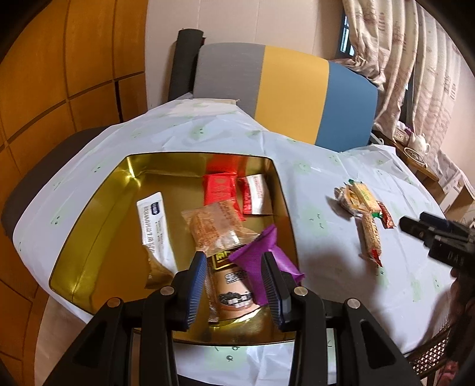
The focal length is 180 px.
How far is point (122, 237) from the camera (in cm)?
22.9
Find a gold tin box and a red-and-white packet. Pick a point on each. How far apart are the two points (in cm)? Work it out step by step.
Gold tin box: at (103, 262), depth ~ 19.7 cm
Red-and-white packet: at (256, 196), depth ~ 27.8 cm
Offset in the image plane ~ 23.3 cm
Depth offset = 27.8 - 19.7 = 8.1 cm
Straight-line distance = sqrt(offset in the image plane**2 + depth offset**2) = sqrt(23.3**2 + 8.1**2) = 24.7 cm
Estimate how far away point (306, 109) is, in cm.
85.2
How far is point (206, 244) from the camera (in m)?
0.193
